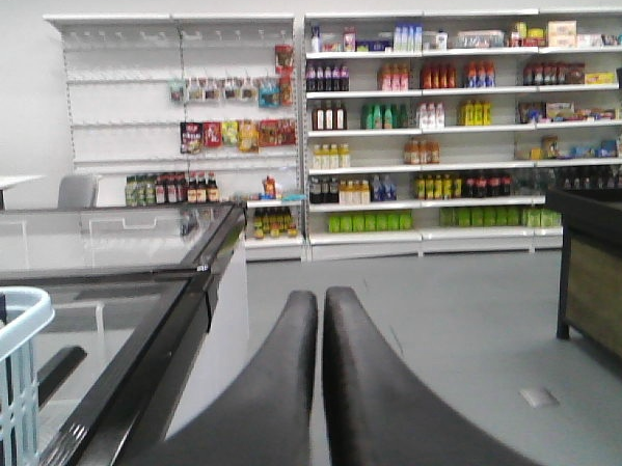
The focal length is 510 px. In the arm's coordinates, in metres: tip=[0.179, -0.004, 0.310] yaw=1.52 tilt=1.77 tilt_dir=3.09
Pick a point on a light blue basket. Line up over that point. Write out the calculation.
Light blue basket: at (22, 367)
Spot straight below the gripper: below the picture
Offset right in the picture: about -0.231 m
Offset up in the picture: about 0.271 m
Picture right, in the arm's axes = (cos(yaw), sin(yaw)) = (cos(1.52), sin(1.52)) = (0.051, 0.999)
Picture up, in the arm's axes = (-sin(yaw), cos(yaw)) = (-0.999, 0.051)
Move = offset right * picture right + offset up * picture up = -0.231 * (0.051, 0.999) + 0.271 * (-0.999, 0.051) = (-0.283, -0.217) m
Target = tip + move = (0.179, -0.004) + (-0.283, -0.217) = (-0.104, -0.221) m
Length of the move = sqrt((-0.283)^2 + (-0.217)^2) = 0.357 m
Already lined up (within 0.02 m)? 0.357 >= 0.02, so no
